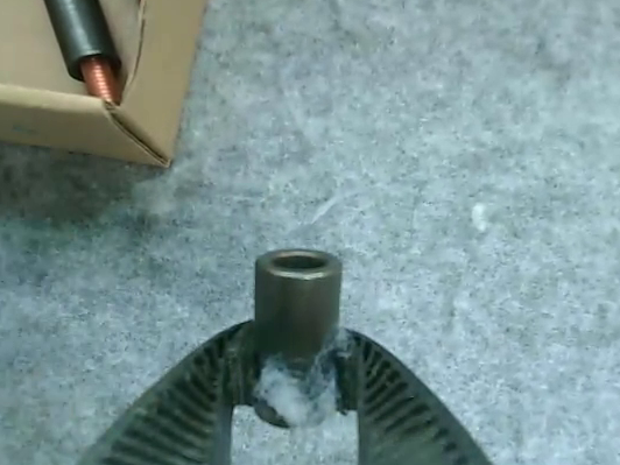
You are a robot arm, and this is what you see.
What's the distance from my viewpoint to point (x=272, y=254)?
From where the picture was taken, point (x=272, y=254) is about 11.3 centimeters away.
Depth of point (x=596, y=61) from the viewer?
The distance between the camera and point (x=596, y=61) comes out to 18.8 centimeters.
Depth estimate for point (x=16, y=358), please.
The estimated depth of point (x=16, y=358) from the camera is 18.3 centimeters.
